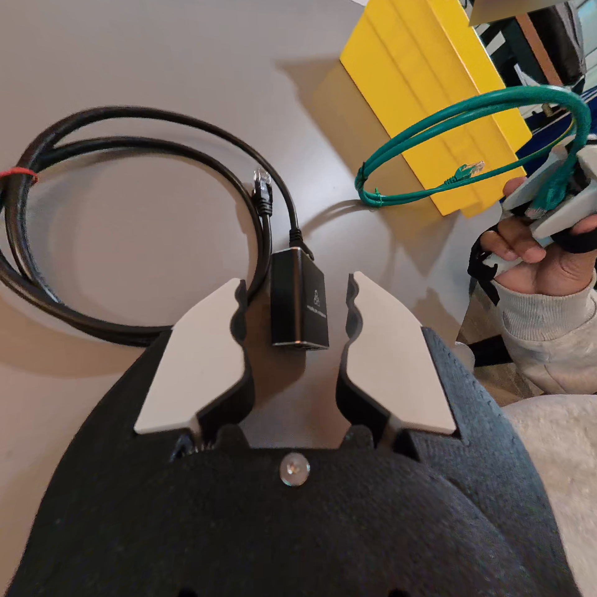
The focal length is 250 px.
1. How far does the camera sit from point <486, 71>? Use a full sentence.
The camera depth at point <486, 71> is 0.40 m.
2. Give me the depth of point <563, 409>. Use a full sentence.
Along the camera's viewing axis, point <563, 409> is 0.25 m out.
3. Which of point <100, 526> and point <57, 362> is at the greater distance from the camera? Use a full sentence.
Comparing point <100, 526> with point <57, 362>, the object at greater depth is point <57, 362>.
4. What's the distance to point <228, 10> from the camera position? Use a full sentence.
Point <228, 10> appears at a camera distance of 0.24 m.
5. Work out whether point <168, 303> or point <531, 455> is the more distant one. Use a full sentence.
Of point <168, 303> and point <531, 455>, the more remote from the camera is point <531, 455>.
